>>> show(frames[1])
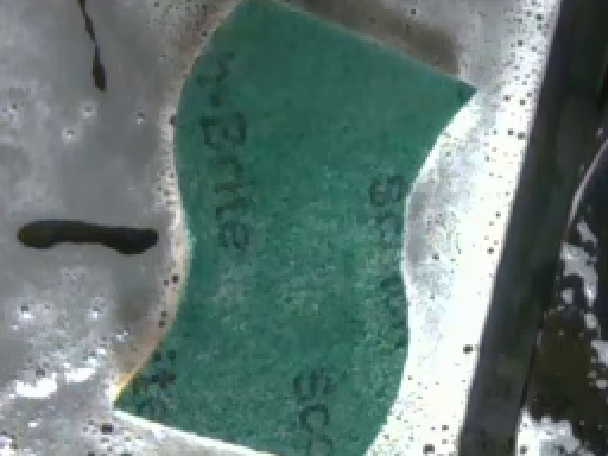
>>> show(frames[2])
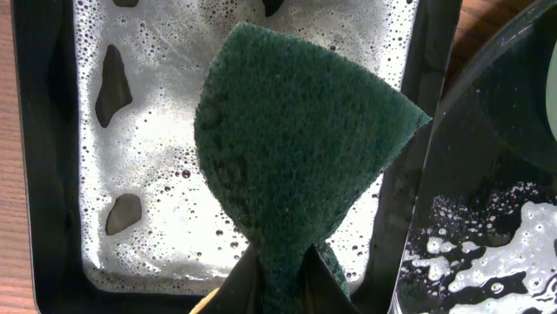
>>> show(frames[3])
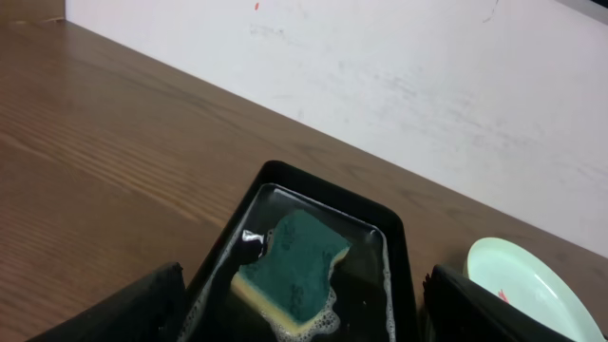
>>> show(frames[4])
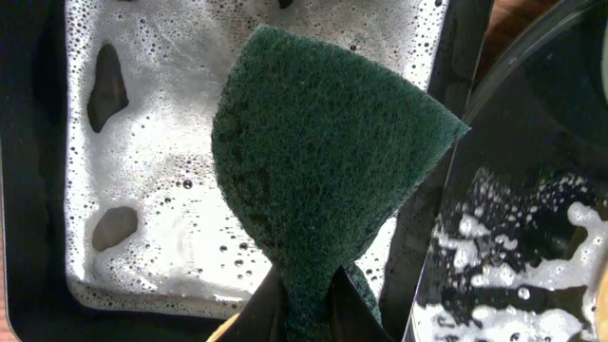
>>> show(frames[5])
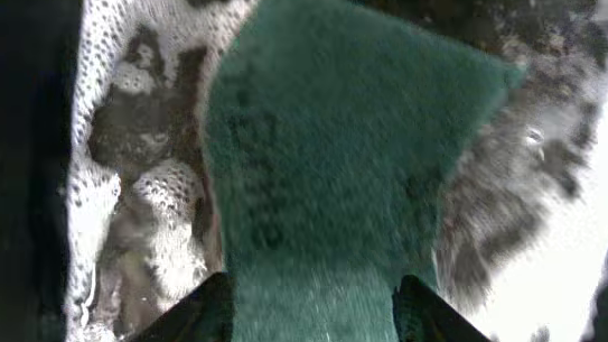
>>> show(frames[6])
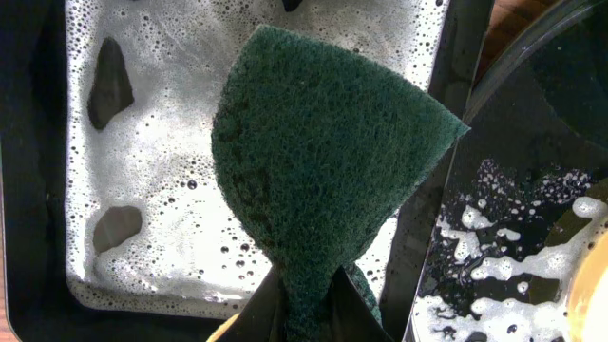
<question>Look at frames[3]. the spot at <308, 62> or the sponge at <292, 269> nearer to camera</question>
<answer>The sponge at <292, 269>.</answer>
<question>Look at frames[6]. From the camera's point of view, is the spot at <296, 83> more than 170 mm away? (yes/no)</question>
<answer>no</answer>
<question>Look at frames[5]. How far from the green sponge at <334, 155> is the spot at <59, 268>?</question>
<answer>About 90 mm, straight-line.</answer>
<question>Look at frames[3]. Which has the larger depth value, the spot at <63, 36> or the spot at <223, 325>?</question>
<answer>Looks like the spot at <63, 36>.</answer>
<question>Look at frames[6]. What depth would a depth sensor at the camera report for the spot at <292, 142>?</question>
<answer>It's 73 mm away.</answer>
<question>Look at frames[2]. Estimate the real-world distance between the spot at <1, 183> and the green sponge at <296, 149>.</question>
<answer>Looks like 182 mm.</answer>
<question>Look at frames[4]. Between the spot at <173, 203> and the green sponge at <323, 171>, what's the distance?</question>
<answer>Approximately 120 mm.</answer>
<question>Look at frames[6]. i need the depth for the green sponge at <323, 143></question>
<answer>Maybe 73 mm.</answer>
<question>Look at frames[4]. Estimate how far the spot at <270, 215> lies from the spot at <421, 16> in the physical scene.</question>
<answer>~139 mm</answer>
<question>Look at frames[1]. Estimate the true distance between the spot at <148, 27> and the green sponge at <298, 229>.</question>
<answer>My estimate is 69 mm.</answer>
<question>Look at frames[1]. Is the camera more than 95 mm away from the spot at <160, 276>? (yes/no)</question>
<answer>yes</answer>
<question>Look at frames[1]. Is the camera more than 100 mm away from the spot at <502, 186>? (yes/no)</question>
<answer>yes</answer>
